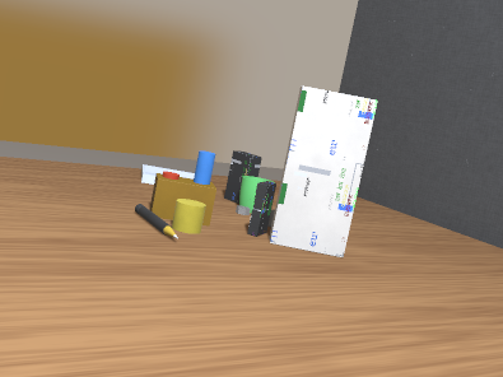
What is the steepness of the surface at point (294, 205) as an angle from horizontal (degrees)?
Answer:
90°
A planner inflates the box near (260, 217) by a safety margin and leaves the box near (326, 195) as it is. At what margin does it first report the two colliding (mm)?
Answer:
13 millimeters
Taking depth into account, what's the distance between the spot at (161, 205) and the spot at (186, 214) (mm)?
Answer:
67 millimeters
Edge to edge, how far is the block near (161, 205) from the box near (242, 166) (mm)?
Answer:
162 millimeters
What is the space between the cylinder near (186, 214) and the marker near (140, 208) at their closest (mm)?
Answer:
17 millimeters
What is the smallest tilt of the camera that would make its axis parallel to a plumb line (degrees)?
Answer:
81°
